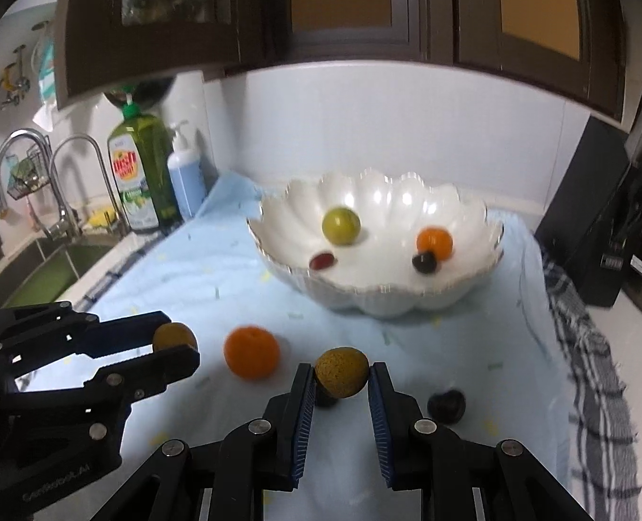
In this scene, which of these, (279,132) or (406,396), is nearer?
(406,396)

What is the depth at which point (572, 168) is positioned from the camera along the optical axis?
0.27 m

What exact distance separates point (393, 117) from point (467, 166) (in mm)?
136

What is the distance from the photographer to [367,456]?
0.527 ft

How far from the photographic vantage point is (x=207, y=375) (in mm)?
224

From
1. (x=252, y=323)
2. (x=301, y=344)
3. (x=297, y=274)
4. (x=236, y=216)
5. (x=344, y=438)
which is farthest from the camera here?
(x=236, y=216)

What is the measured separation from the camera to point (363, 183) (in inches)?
16.88

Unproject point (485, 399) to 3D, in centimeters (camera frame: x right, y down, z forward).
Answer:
(12.6, 10.5, 18.0)

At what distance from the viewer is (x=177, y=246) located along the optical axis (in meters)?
0.42

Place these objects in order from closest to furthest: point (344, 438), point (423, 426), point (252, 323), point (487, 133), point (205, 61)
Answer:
1. point (423, 426)
2. point (344, 438)
3. point (252, 323)
4. point (205, 61)
5. point (487, 133)

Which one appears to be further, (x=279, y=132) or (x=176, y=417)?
(x=279, y=132)

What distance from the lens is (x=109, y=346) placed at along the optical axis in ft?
0.39

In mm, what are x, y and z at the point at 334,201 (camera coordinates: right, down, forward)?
(19, -88, 427)

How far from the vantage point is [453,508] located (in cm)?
3.9

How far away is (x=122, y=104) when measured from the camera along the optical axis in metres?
0.40

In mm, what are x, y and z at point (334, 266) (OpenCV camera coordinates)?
(15, 7, 335)

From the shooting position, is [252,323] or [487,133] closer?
[252,323]

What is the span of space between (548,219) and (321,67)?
409 millimetres

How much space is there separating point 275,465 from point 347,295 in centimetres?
16.6

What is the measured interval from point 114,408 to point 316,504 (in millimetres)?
134

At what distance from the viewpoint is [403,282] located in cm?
30.4

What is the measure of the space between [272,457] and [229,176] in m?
0.49

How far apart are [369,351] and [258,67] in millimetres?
478
